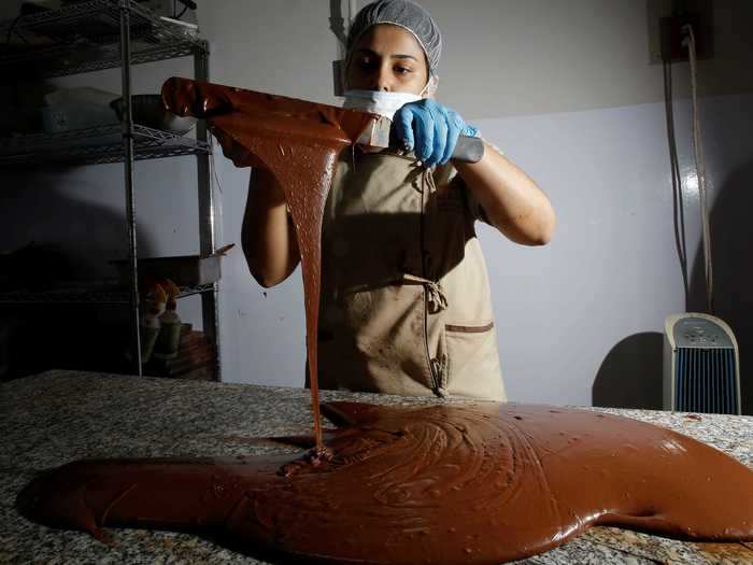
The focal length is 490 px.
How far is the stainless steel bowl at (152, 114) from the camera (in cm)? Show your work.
Opposite edges: (111, 101), (195, 122)
Physical size ~ 40.3 cm
Apparent size = sqrt((195 - 111)**2 + (122 - 101)**2) = 87 px
Depth = focal length * physical size / apparent size = 490 * 40.3 / 87 = 227.0 cm
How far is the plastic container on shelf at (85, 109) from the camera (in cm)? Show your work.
Opposite edges: (44, 100), (119, 96)
Physical size ~ 36.9 cm
Apparent size = sqrt((119 - 44)**2 + (100 - 96)**2) = 75 px
Depth = focal length * physical size / apparent size = 490 * 36.9 / 75 = 241.1 cm
